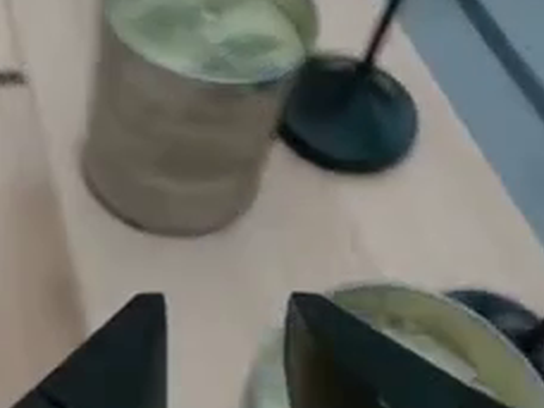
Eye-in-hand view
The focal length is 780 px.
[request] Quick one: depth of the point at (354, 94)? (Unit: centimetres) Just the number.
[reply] 35.9
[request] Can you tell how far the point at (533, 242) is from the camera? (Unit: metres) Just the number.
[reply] 0.352
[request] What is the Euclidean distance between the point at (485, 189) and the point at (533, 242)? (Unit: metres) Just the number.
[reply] 0.031
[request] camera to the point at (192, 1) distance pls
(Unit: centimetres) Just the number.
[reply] 28.9
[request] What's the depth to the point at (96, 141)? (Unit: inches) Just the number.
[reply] 11.4
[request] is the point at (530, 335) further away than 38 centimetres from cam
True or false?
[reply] false
